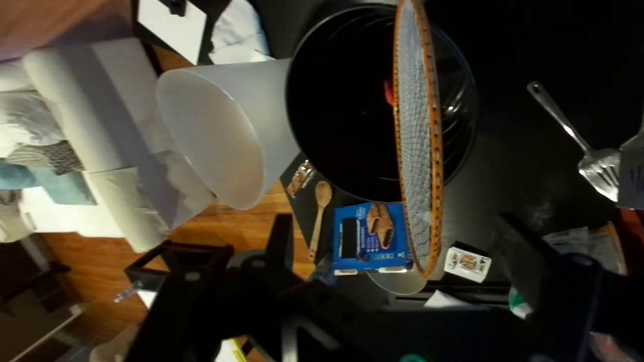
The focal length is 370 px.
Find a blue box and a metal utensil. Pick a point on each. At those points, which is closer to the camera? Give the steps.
Blue box: pixel (360, 254), depth ≈ 87.5 cm
Metal utensil: pixel (597, 166), depth ≈ 64.9 cm
Compare the depths: 64.9 < 87.5
Answer: metal utensil
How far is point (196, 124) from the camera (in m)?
0.70
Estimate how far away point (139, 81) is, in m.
2.15
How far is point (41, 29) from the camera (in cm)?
213.7
